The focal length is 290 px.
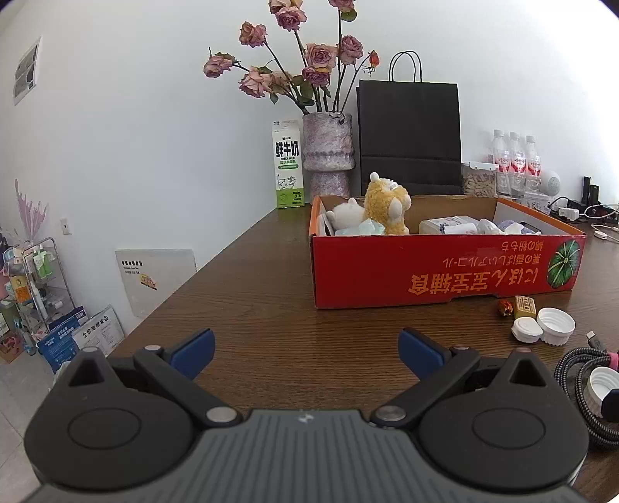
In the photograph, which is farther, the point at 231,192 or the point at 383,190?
the point at 231,192

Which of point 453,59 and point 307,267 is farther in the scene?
point 453,59

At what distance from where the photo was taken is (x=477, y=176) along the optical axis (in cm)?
62.6

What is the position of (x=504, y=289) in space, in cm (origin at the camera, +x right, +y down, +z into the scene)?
(20.4, 3.1, 24.8)

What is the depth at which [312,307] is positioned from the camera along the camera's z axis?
10.96 inches

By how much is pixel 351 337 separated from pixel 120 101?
116.3 cm

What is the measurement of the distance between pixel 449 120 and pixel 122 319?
153.9cm

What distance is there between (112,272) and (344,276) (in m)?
1.254

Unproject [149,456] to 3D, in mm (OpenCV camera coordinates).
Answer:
(-30, 38, 40)

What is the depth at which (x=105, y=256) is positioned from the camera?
1.079 metres

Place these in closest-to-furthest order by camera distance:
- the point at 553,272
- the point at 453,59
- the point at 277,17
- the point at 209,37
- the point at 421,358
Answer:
the point at 421,358
the point at 553,272
the point at 277,17
the point at 453,59
the point at 209,37

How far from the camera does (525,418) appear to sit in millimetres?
45

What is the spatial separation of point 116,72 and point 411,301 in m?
1.254

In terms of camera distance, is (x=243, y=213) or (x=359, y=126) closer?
(x=359, y=126)

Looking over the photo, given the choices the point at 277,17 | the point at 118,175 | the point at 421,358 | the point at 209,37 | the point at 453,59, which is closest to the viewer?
the point at 421,358

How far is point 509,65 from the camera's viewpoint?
0.566 metres

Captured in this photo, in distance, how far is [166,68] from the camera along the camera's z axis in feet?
2.465

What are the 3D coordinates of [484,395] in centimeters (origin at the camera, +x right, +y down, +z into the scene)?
(4.6, 3.5, 5.8)

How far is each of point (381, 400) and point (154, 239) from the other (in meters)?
1.052

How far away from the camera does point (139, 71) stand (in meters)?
0.762

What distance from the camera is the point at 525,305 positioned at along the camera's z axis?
0.216 m

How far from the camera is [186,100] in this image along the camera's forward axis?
0.787 metres

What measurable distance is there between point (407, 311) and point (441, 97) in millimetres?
594
